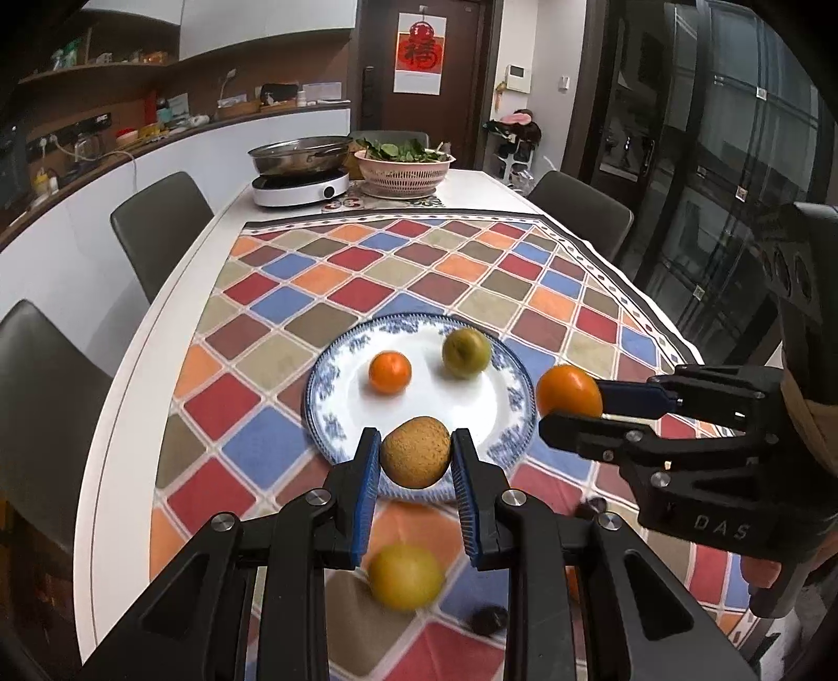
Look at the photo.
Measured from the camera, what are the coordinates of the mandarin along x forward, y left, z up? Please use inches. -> (11.2, 0.9, -0.6)
